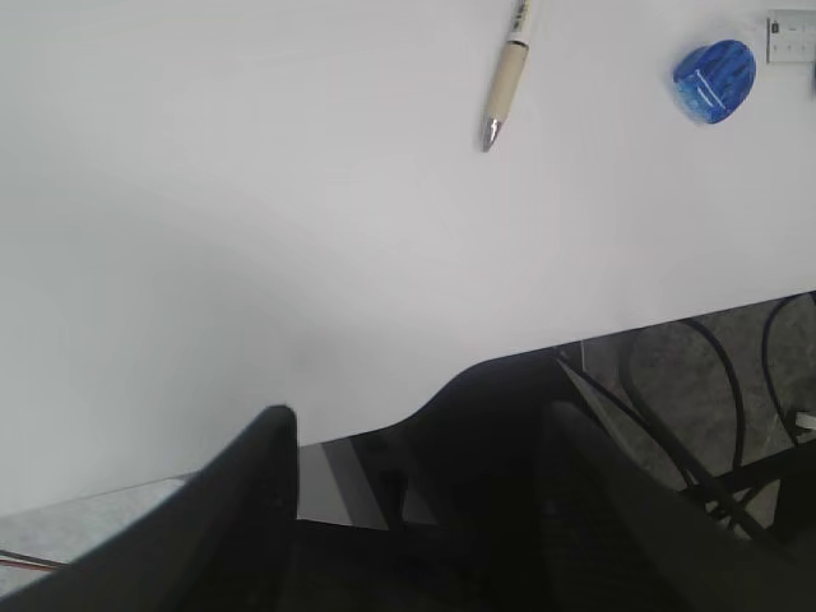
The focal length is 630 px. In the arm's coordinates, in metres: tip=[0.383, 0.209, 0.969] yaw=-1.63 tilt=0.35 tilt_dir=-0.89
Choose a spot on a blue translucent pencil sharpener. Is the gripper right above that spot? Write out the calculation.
Blue translucent pencil sharpener: pixel (715, 77)
Where the gripper would land: (311, 294)
Error right in the image ≈ 0.215 m
Error up in the image ≈ 0.113 m
Image right, in the arm's axes = (cos(yaw), sin(yaw)) = (cos(-1.63), sin(-1.63)) = (-0.059, -0.998)
Image up, in the arm's axes = (-sin(yaw), cos(yaw)) = (0.998, -0.059)
Move = error right · image right + error up · image up = 0.215 · (-0.059, -0.998) + 0.113 · (0.998, -0.059) = (0.100, -0.221) m
Target = tip + move = (0.383, 0.209) + (0.100, -0.221) = (0.483, -0.012) m
Distance to move = √(0.100² + (-0.221)²) = 0.243 m
Lined up (within 0.02 m)? 0.243 ≥ 0.02, so no
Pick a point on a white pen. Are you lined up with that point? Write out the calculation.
White pen: pixel (517, 47)
Where the gripper would land: (311, 294)
Error right in the image ≈ 0.103 m
Error up in the image ≈ 0.122 m
Image right, in the arm's axes = (cos(yaw), sin(yaw)) = (cos(-1.63), sin(-1.63)) = (-0.059, -0.998)
Image up, in the arm's axes = (-sin(yaw), cos(yaw)) = (0.998, -0.059)
Move = error right · image right + error up · image up = 0.103 · (-0.059, -0.998) + 0.122 · (0.998, -0.059) = (0.116, -0.110) m
Target = tip + move = (0.383, 0.209) + (0.116, -0.110) = (0.499, 0.099) m
Distance to move = √(0.116² + (-0.110)²) = 0.160 m
Lined up (within 0.02 m)? 0.160 ≥ 0.02, so no
